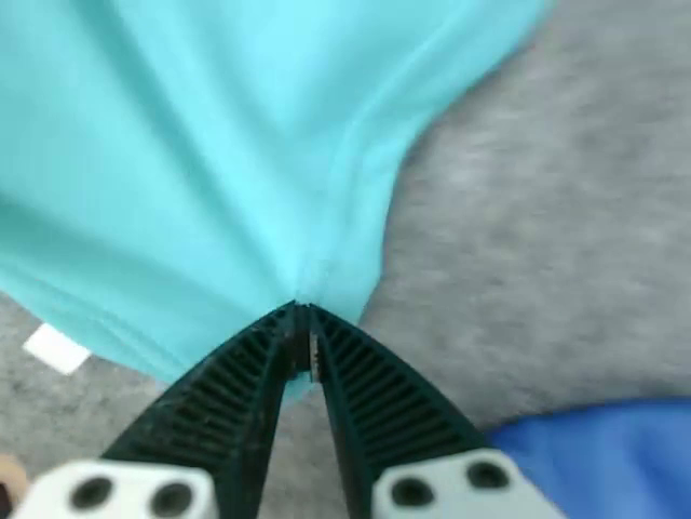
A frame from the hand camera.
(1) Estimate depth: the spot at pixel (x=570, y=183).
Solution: It's 153 millimeters away.
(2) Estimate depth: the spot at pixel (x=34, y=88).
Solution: It's 125 millimeters away.
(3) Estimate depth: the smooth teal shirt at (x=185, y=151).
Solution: It's 134 millimeters away.
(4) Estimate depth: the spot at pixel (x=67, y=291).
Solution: It's 140 millimeters away.
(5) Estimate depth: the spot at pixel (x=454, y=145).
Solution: It's 144 millimeters away.
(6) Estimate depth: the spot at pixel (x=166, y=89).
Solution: It's 129 millimeters away.
